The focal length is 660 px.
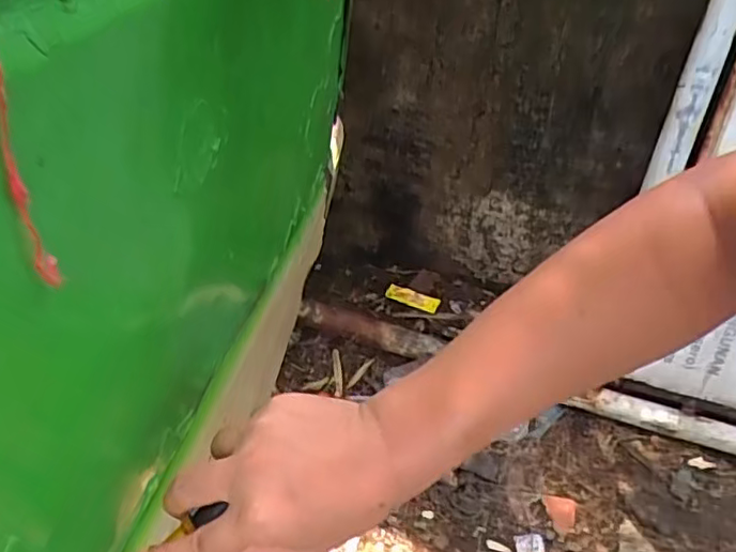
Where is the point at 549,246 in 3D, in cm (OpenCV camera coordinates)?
(40.7, -6.6, 148.0)

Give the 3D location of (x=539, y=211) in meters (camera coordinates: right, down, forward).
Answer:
(0.370, -0.140, 1.420)

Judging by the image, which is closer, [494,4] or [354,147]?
[494,4]

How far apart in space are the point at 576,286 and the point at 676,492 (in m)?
1.059

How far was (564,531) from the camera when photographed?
1.153 meters

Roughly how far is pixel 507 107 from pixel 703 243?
1.057 meters

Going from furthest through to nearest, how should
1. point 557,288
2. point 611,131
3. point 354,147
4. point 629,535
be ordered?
1. point 354,147
2. point 611,131
3. point 629,535
4. point 557,288

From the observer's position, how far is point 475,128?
4.436 ft

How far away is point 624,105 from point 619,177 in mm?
149

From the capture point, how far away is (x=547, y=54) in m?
1.232

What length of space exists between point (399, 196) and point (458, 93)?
257 mm

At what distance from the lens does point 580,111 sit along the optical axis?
1321 millimetres

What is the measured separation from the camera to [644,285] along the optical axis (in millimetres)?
327

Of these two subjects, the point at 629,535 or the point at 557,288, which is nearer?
the point at 557,288

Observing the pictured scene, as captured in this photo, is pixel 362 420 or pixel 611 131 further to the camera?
pixel 611 131

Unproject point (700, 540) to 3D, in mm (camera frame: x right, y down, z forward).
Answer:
(568, 453, 1127)

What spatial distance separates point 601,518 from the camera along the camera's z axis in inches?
45.87

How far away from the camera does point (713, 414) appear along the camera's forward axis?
126.1 cm

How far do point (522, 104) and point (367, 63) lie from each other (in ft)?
1.060

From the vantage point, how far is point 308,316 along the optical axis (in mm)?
1384

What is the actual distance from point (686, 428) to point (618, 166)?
54.0 centimetres

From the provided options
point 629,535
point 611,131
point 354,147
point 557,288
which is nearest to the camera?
point 557,288

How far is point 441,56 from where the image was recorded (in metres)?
1.306
